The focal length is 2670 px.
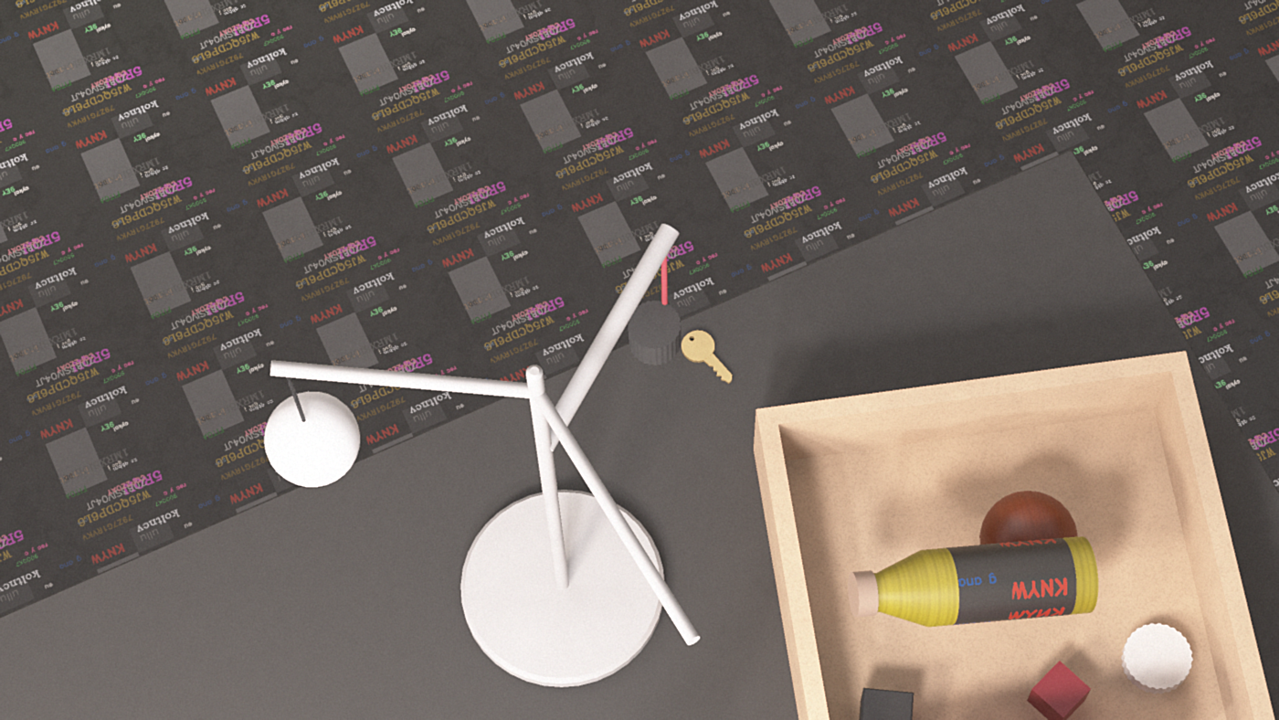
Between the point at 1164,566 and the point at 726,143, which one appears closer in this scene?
the point at 1164,566

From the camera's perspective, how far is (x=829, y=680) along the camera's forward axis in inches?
71.88

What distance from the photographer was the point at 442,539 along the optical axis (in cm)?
187.4

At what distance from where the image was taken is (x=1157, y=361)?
6.029 ft

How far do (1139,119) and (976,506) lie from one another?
1186 millimetres

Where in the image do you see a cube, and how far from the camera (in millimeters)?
[1058,693], 1790 millimeters

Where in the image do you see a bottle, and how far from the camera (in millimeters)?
(982, 583), 1741 millimeters

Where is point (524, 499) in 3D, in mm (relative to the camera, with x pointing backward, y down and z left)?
(-1871, 98, 80)

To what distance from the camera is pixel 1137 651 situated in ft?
5.965

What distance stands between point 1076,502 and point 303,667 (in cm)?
55.1

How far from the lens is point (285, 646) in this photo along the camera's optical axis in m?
1.845

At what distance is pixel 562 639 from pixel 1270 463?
120.1cm

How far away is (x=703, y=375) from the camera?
192.0cm

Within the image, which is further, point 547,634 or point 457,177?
point 457,177

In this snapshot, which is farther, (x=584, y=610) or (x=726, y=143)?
(x=726, y=143)

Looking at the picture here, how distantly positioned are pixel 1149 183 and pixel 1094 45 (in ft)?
0.593

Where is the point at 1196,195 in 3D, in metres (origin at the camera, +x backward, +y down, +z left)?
(-2.917, -0.179, -0.609)

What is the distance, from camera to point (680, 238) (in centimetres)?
290.6

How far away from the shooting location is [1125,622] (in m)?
1.839
